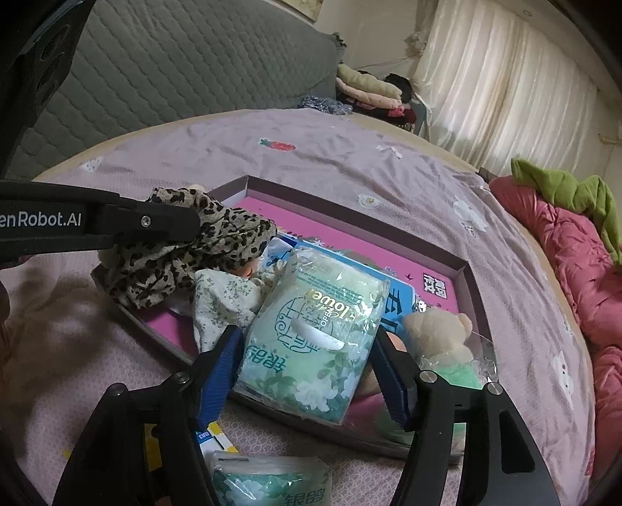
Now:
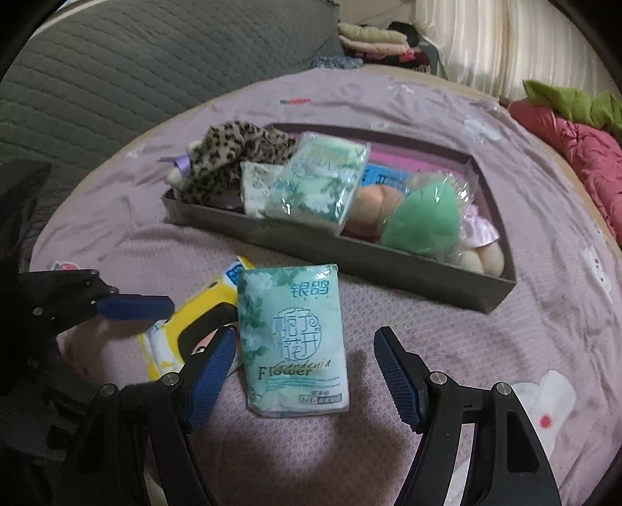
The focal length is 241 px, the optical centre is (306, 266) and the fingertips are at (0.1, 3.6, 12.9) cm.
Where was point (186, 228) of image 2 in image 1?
[119, 329]
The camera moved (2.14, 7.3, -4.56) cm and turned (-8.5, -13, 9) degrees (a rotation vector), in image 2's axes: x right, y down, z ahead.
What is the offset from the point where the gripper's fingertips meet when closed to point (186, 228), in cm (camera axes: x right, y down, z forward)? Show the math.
Match in image 1: (119, 329)
Lens distortion: too large to triangulate
Estimated depth ≈ 19.6 cm
Right of the camera ≈ -10.9 cm
Down from the camera ≈ -3.5 cm
From the fingertips = (right, down, depth) - fingertips = (-10.9, -3.5, 19.6) - (0.1, 3.6, 12.9) = (-11.0, -7.1, 6.7) cm
If I closed now, would that point be between the fingertips? no
